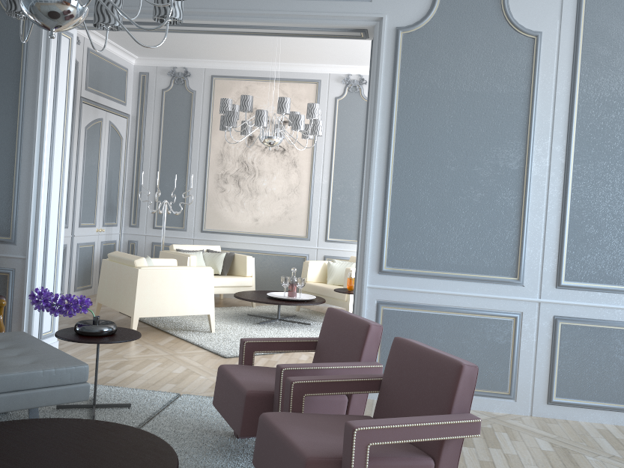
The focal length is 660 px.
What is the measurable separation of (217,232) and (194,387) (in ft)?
13.0

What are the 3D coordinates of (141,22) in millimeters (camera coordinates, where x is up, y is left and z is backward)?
(1327, 1064, -4132)

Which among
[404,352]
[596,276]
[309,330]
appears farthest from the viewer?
[309,330]

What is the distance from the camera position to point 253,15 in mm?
3964

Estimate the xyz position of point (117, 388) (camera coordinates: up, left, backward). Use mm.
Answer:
(-865, 1092, -3745)

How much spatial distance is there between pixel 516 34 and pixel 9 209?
3.26 m

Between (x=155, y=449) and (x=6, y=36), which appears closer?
(x=155, y=449)

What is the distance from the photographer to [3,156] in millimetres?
4191

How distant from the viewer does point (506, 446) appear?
10.7ft

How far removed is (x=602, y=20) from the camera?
3.70 meters

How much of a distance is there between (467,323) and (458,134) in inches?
42.9

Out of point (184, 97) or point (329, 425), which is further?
point (184, 97)

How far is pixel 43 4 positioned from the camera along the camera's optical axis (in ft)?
7.33

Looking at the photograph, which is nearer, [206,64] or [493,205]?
[493,205]

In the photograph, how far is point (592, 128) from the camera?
3.72 meters

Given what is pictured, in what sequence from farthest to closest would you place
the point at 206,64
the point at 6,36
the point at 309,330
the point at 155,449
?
1. the point at 206,64
2. the point at 309,330
3. the point at 6,36
4. the point at 155,449

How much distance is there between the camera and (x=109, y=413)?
10.8 feet

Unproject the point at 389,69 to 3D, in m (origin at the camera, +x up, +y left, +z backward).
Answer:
(0.96, -0.46, -3.86)

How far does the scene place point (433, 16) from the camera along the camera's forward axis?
3.82 meters

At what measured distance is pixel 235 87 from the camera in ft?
25.2

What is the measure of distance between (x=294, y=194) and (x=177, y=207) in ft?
4.60

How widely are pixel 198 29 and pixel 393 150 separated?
4.91 feet

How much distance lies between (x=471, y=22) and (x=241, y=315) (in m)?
3.76
